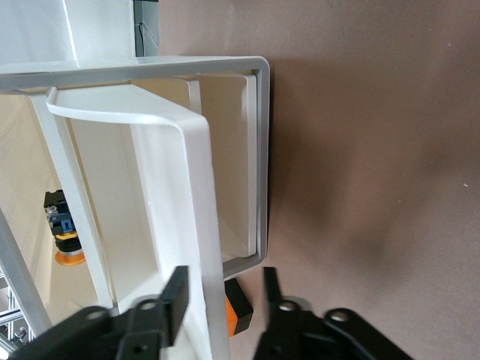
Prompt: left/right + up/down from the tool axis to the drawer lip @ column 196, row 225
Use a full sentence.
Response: The in-plane displacement between the gripper axis and the drawer lip @ column 196, row 225 amounts to 11 mm to the left and 44 mm up.

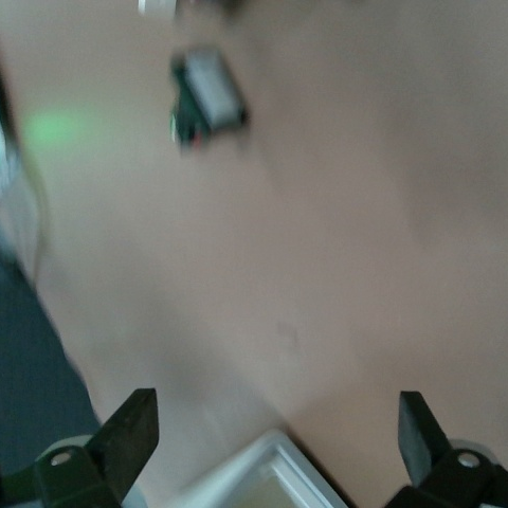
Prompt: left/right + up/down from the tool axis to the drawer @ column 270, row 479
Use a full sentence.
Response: The in-plane displacement between the gripper axis and the drawer @ column 270, row 479 amounts to 19 mm to the left and 145 mm down.

